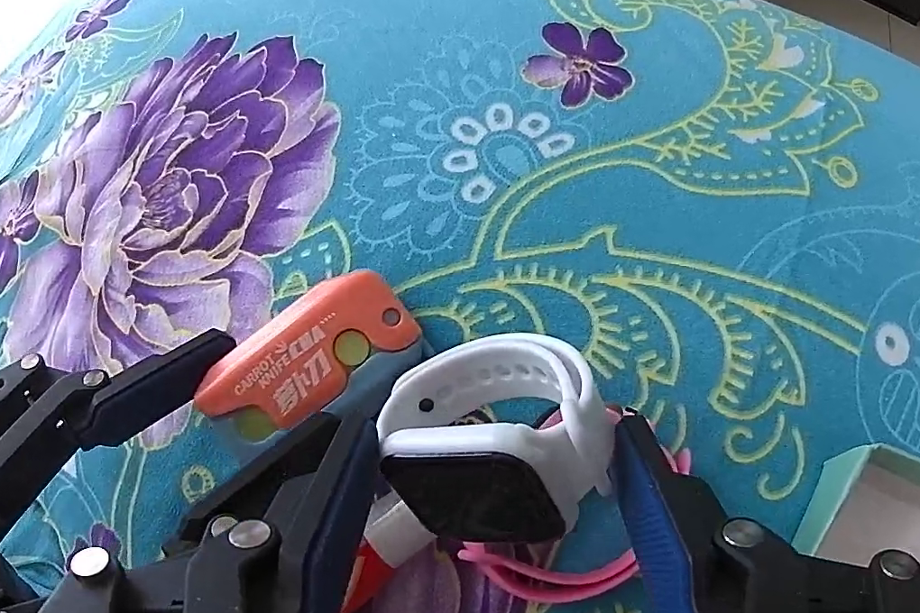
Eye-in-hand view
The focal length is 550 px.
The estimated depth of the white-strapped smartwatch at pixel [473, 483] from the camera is 4.1 inches.
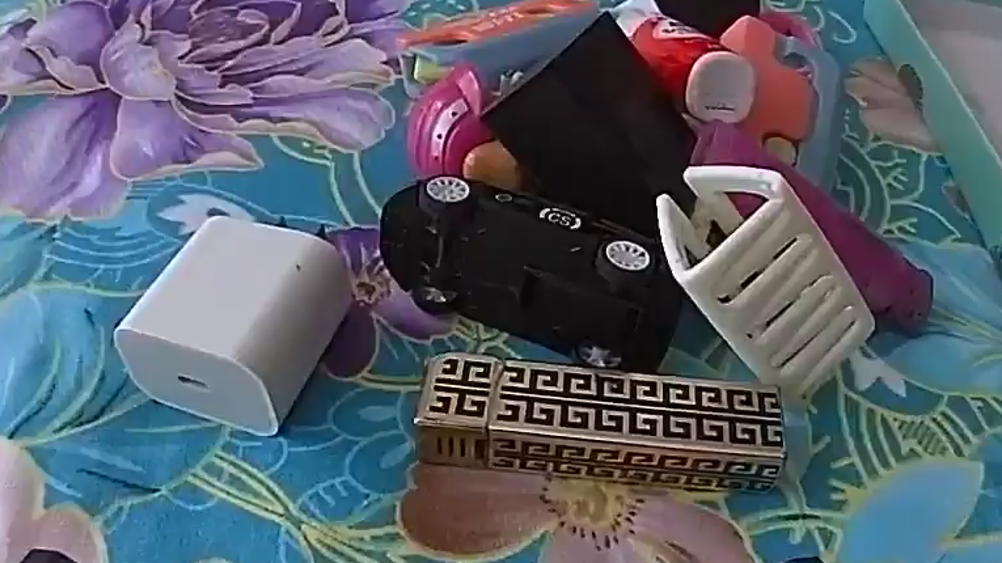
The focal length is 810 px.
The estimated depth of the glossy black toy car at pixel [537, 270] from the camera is 7.0 inches.
